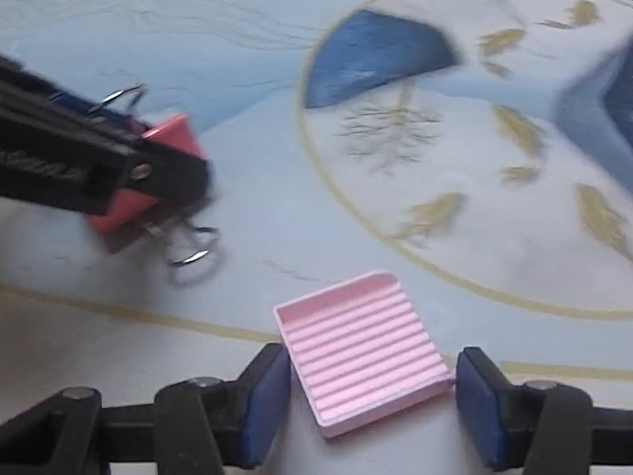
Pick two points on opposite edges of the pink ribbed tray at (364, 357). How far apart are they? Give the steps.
Actual size ≈ 3.9 cm
Edges: (337, 285), (389, 413)
Apparent size = √((389 - 337)² + (413 - 285)²) = 138 px
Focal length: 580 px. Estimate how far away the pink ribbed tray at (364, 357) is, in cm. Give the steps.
Distance from the camera = focal length · actual size / apparent size = 580 · 3.9 / 138 = 16.4 cm
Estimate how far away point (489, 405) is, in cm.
10.5
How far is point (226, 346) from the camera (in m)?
0.181
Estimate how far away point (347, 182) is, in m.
0.228
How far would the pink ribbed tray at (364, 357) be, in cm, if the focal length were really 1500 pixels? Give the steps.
Distance from the camera = focal length · actual size / apparent size = 1500 · 3.9 / 138 = 42.4 cm
